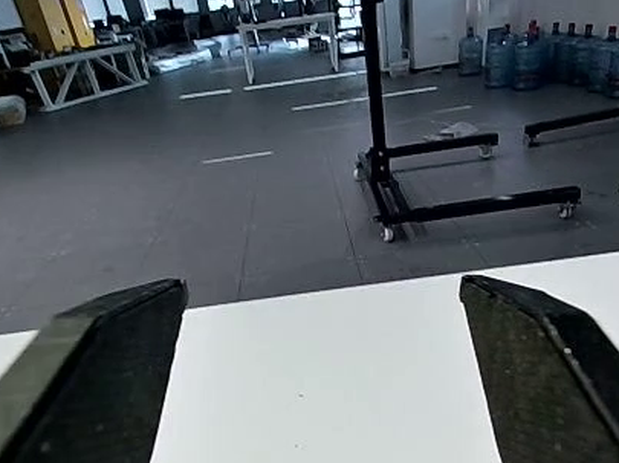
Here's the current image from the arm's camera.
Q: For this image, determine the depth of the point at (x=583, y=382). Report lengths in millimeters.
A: 59 millimeters
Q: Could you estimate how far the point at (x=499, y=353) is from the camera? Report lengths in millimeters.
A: 81 millimeters
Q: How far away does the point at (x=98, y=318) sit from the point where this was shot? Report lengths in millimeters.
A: 69 millimeters
